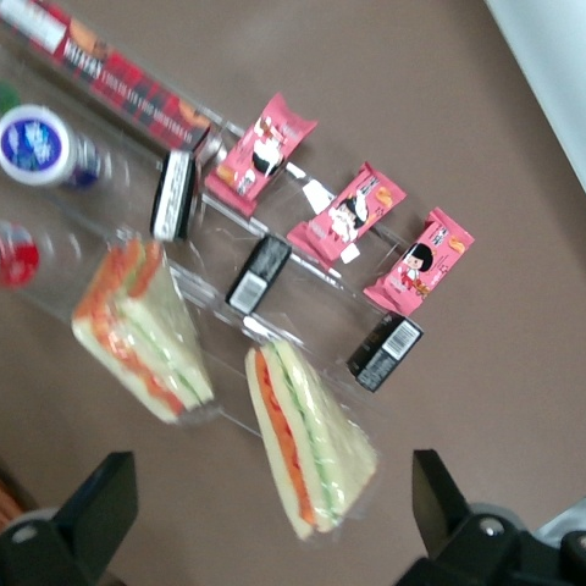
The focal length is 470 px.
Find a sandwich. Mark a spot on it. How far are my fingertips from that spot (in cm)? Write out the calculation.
Where the fingertips would meet: pixel (278, 455), depth ≈ 15.5 cm
Sandwich: pixel (322, 458), depth ≈ 33.4 cm
Ahead = object depth - fingertip depth = 33.4 - 15.5 = 17.9 cm
Right of the fingertips ≈ 2.0 cm
Down from the fingertips ≈ 6.4 cm
Distance = √(ahead² + right² + down²) = √(17.9² + 2.0² + 6.4²) = 19.1 cm
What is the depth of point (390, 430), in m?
0.579
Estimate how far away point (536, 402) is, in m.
0.598
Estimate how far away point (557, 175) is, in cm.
58.0
